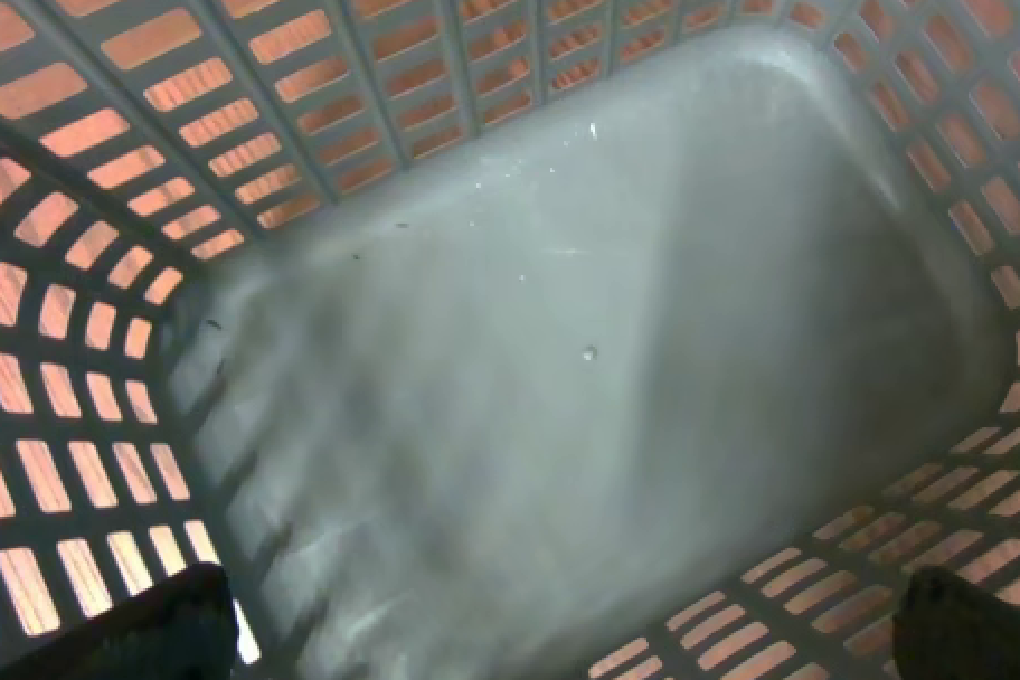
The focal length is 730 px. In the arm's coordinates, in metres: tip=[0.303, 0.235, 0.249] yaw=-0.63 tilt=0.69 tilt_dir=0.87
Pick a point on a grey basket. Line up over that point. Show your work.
Grey basket: at (558, 327)
Spot straight below the gripper: (526, 546)
Error right in the image ≈ 0.011 m
Error up in the image ≈ 0.090 m
Image right, in the arm's axes = (cos(yaw), sin(yaw)) = (cos(-0.63), sin(-0.63)) = (0.808, -0.589)
Image up, in the arm's axes = (-sin(yaw), cos(yaw)) = (0.589, 0.808)
Move = error right × image right + error up × image up = 0.011 × (0.808, -0.589) + 0.090 × (0.589, 0.808) = (0.062, 0.066) m
New position = tip + move = (0.303, 0.235) + (0.062, 0.066) = (0.365, 0.301) m
Length of the move = √(0.062² + 0.066²) = 0.091 m
Lined up to begin with (within 0.02 m)? 0.091 ≥ 0.02, so no
